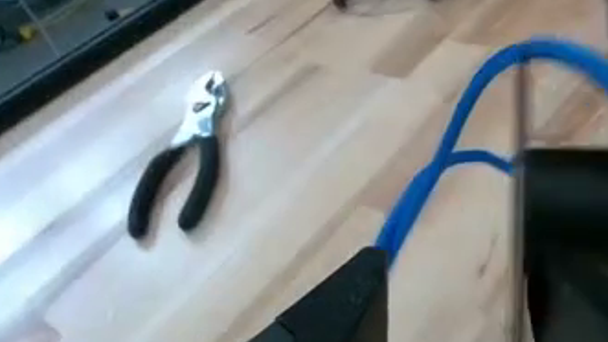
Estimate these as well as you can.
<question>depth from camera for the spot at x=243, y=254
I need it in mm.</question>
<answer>It's about 324 mm away.</answer>
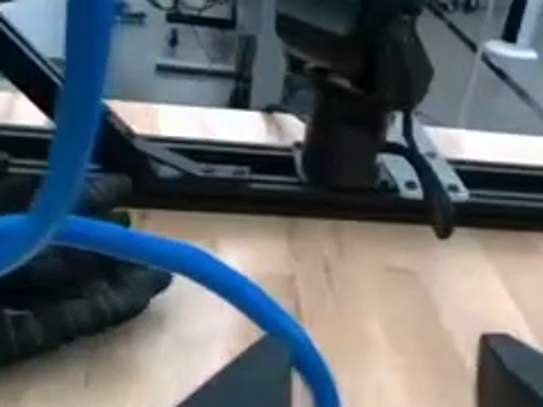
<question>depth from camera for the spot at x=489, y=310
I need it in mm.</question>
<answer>It's about 422 mm away.</answer>
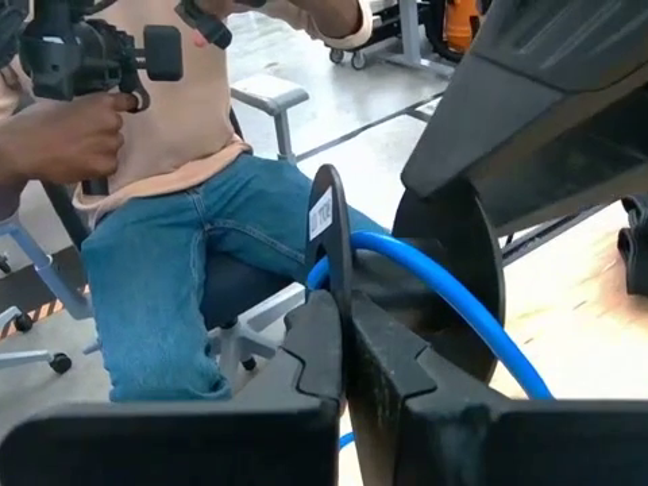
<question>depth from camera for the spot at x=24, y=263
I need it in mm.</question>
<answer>It's about 2018 mm away.</answer>
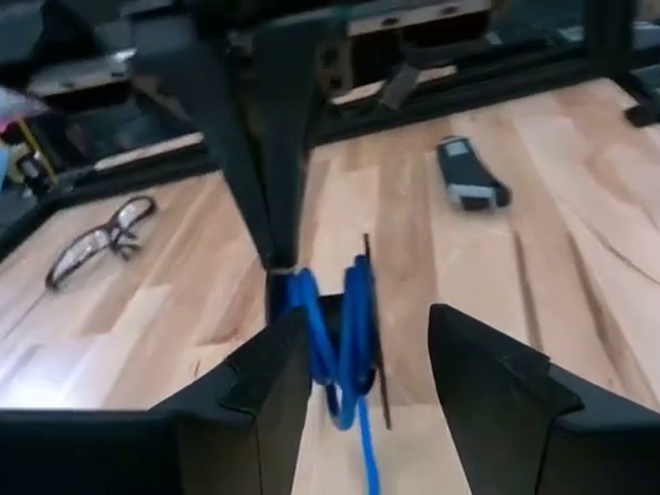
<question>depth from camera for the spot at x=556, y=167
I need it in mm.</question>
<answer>It's about 356 mm away.</answer>
